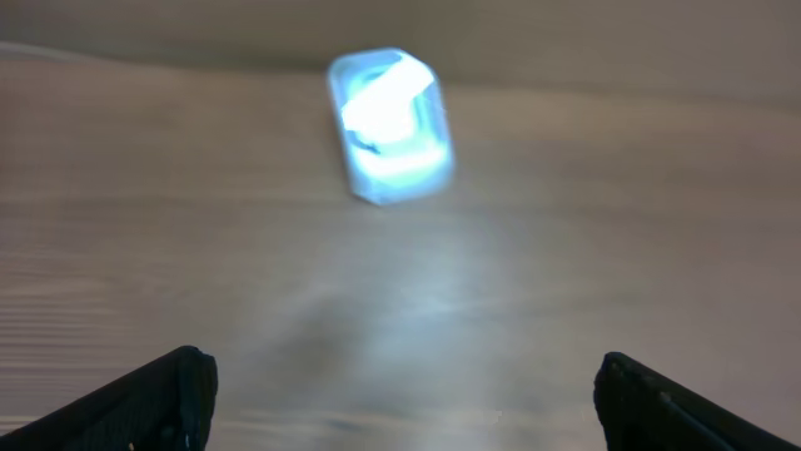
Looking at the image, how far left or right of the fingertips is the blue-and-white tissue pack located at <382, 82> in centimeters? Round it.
left by 2cm
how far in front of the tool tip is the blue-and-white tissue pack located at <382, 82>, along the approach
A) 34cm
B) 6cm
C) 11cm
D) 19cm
A
